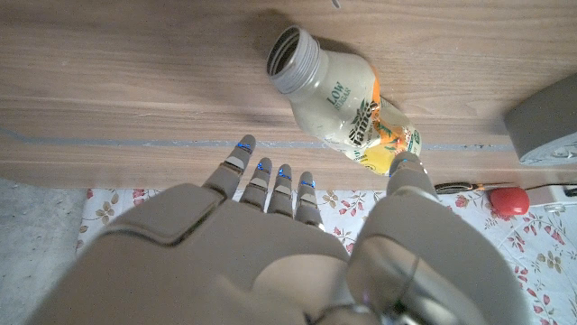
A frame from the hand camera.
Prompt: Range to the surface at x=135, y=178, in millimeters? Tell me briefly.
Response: Relative to the camera, the surface at x=135, y=178 sits at a depth of 427 millimeters.

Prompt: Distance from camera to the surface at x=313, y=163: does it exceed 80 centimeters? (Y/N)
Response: N.

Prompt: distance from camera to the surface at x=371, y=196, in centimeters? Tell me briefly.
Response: From where the picture was taken, the surface at x=371, y=196 is about 55.9 centimeters away.

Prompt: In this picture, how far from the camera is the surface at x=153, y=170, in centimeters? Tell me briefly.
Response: Along the camera's viewing axis, the surface at x=153, y=170 is 38.8 centimeters out.

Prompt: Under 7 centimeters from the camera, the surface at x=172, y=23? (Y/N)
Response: N.

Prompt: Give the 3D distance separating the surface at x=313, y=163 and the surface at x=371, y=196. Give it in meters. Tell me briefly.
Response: From the surface at x=313, y=163 to the surface at x=371, y=196 it is 0.270 meters.

